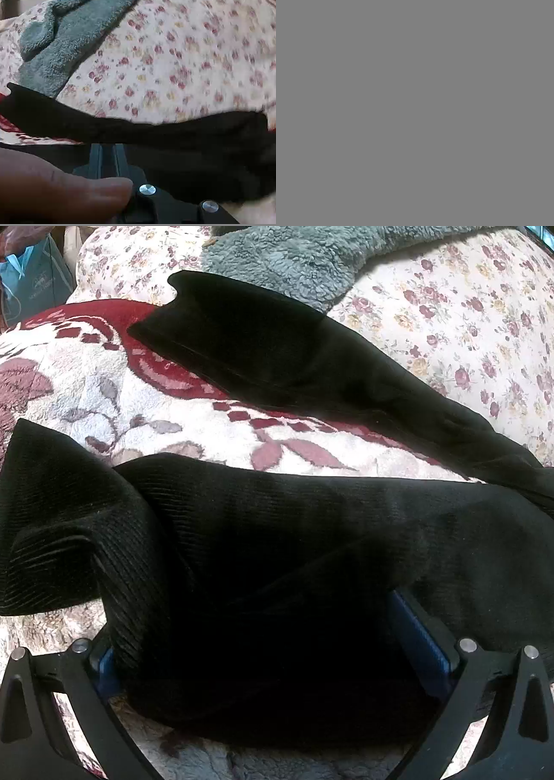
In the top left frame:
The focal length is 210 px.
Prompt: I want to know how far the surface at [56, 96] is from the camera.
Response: I'd estimate 61.6 cm.

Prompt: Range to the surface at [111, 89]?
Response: It's about 59.9 cm away.

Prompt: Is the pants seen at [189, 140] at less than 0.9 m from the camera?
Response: Yes

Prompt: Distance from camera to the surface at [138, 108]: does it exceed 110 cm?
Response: No

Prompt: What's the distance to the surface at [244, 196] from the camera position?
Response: It's 24.7 cm away.

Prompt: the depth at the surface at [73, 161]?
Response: Depth: 35.3 cm.

